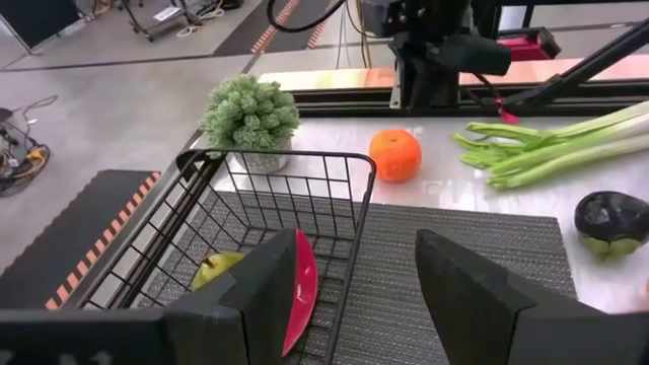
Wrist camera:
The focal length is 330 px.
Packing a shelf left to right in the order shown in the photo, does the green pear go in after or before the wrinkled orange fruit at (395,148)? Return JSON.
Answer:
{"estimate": "before"}
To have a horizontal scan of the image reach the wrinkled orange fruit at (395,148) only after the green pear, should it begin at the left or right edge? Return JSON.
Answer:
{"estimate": "left"}
